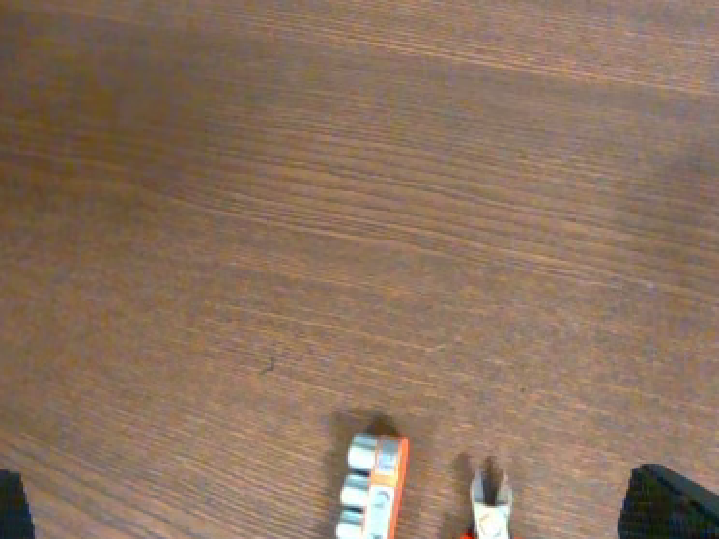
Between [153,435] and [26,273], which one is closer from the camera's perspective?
[153,435]

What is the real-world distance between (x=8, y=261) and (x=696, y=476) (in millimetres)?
338

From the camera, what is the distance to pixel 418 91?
0.328m

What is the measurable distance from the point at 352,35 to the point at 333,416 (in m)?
0.203

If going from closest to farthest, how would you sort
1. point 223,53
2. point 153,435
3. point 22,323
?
1. point 153,435
2. point 22,323
3. point 223,53

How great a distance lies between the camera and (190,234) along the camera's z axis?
31.5cm

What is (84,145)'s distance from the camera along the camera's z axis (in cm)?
33.9

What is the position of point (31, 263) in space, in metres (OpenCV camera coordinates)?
(-0.171, -0.003, 0.319)

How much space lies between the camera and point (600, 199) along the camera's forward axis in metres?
0.299

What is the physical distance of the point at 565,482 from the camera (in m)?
0.261

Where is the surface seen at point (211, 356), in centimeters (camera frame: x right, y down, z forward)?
(-7.0, 4.1, 29.4)

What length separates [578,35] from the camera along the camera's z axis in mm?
329

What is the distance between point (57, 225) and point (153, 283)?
0.219ft

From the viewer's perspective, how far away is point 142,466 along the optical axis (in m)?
0.280

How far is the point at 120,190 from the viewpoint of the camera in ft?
1.074

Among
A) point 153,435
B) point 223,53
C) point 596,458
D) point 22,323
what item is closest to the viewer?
point 596,458

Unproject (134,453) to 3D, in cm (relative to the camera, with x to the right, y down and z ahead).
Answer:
(-10.4, 8.4, 28.2)

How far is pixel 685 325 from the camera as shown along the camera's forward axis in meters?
0.277

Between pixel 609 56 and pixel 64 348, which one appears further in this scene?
pixel 609 56

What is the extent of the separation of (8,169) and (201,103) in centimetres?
11.4

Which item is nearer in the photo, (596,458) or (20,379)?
(596,458)

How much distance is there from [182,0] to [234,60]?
0.185ft

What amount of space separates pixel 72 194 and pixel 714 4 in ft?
1.139
